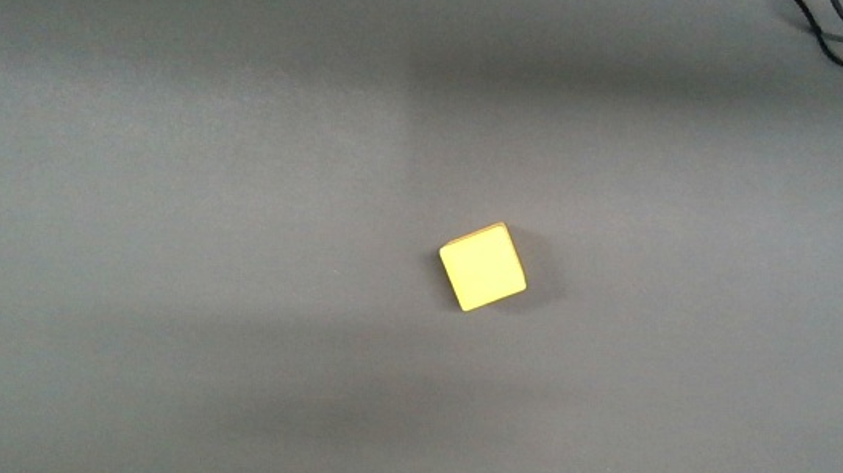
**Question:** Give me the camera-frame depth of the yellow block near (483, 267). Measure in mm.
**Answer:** around 441 mm

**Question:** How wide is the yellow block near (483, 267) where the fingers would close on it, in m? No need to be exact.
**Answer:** around 0.05 m

